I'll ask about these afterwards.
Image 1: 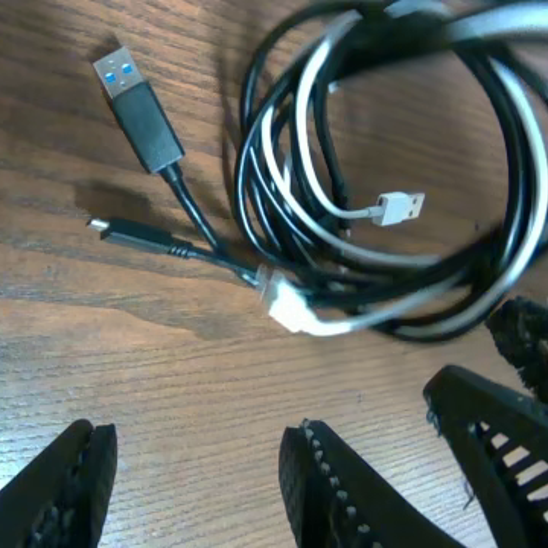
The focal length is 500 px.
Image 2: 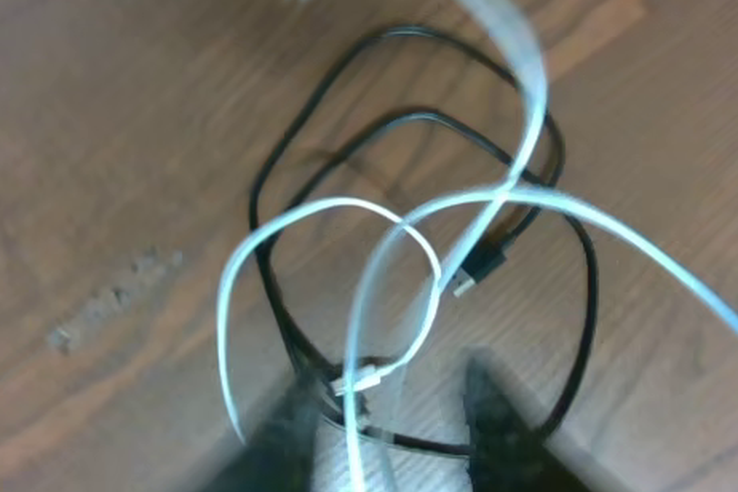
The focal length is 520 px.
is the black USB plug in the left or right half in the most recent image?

Right.

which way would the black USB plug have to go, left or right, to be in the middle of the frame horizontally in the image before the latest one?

Right.

